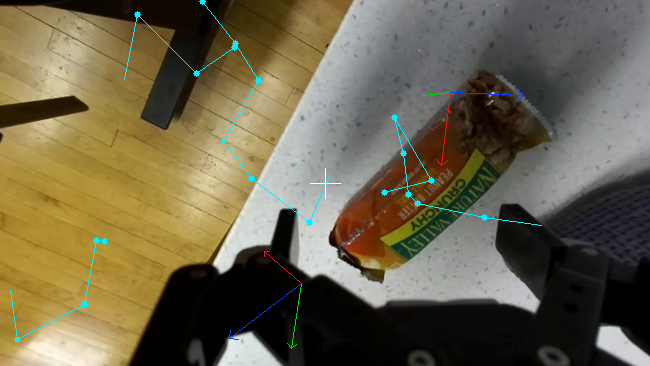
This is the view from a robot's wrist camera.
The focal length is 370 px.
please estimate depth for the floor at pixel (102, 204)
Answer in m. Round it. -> approximately 1.11 m
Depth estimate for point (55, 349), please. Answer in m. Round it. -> approximately 1.26 m
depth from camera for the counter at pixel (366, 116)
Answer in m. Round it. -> approximately 0.20 m
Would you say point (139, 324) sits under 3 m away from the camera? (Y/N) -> Y
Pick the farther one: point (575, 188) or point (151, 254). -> point (151, 254)
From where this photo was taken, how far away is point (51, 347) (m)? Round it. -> approximately 1.25 m
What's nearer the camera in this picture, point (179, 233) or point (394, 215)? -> point (394, 215)
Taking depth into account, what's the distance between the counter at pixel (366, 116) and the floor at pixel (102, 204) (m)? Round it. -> approximately 1.14 m
